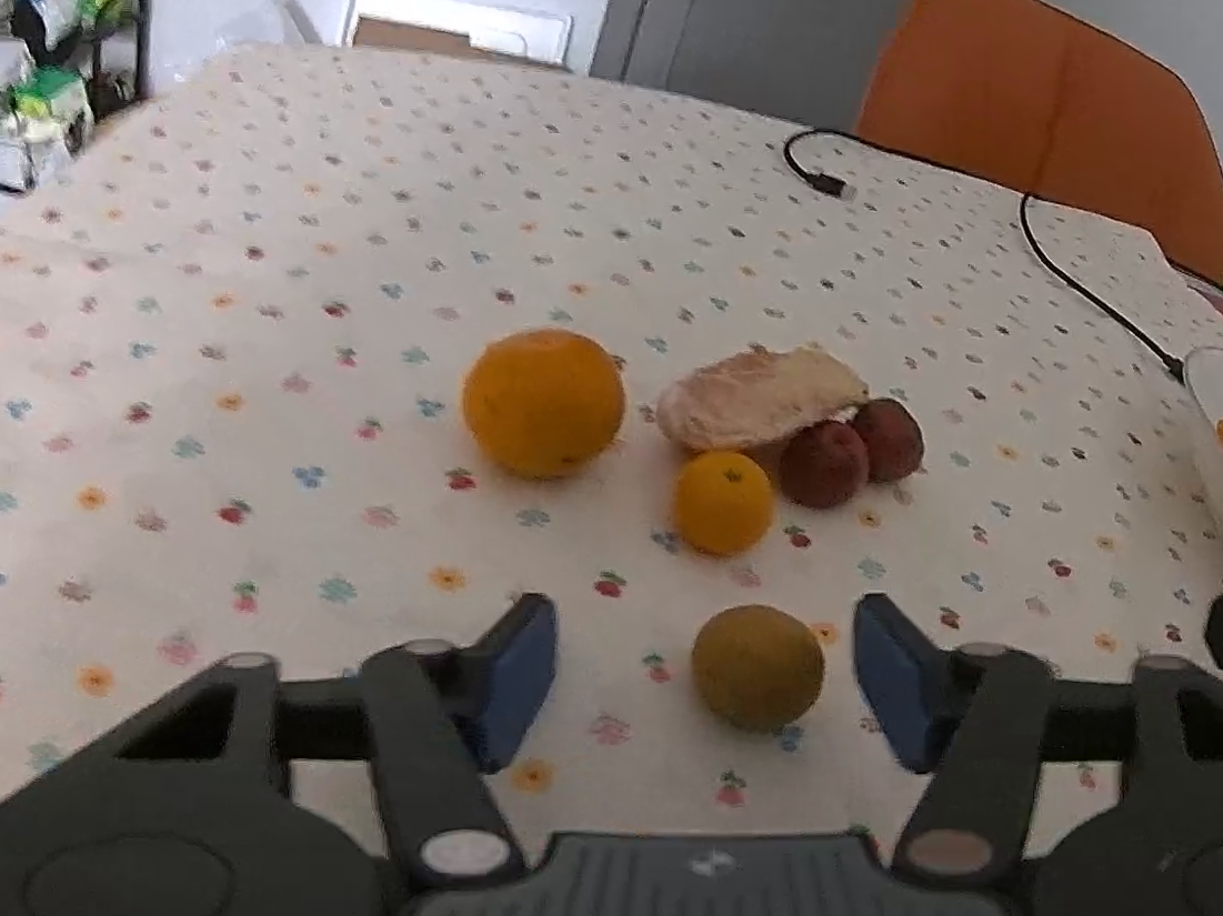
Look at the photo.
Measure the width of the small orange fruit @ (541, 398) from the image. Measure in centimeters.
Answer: approximately 3.9 cm
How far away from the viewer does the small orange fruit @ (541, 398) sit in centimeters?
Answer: approximately 18.8 cm
